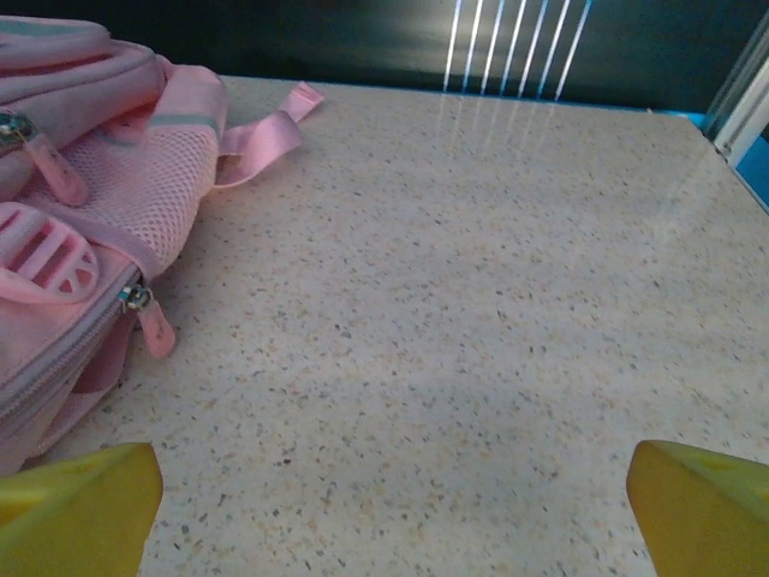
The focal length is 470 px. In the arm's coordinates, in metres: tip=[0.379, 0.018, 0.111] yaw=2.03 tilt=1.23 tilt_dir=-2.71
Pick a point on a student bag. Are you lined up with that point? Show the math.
Student bag: pixel (71, 204)
Spot straight below the gripper: below the image
Offset right in the image ≈ -0.135 m
Offset up in the image ≈ 0.127 m
Image right, in the arm's axes = (cos(yaw), sin(yaw)) = (cos(2.03), sin(2.03)) = (-0.443, 0.896)
Image up, in the arm's axes = (-sin(yaw), cos(yaw)) = (-0.896, -0.443)
Move = offset right × image right + offset up × image up = -0.135 × (-0.443, 0.896) + 0.127 × (-0.896, -0.443) = (-0.054, -0.177) m
Target = tip + move = (0.379, 0.018) + (-0.054, -0.177) = (0.325, -0.159) m
Distance to move = √((-0.054)² + (-0.177)²) = 0.185 m
Lined up (within 0.02 m)? 0.185 ≥ 0.02, so no
